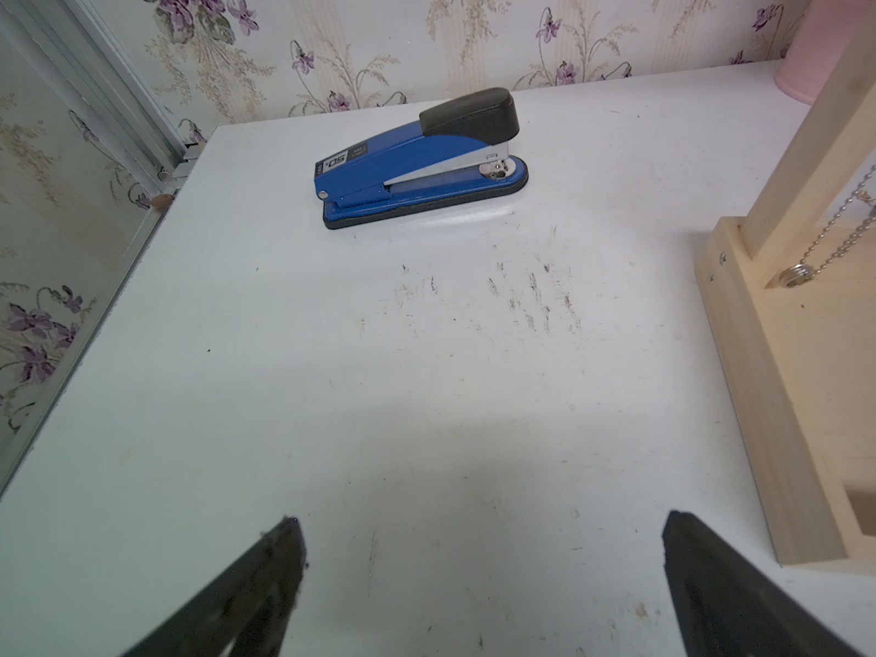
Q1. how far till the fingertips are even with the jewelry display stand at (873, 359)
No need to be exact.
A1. It's 4 inches.

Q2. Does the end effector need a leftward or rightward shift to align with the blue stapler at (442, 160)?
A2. Looks like left.

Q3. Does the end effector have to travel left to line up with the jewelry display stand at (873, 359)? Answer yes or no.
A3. no

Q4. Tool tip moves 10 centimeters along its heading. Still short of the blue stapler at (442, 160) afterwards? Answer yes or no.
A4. yes

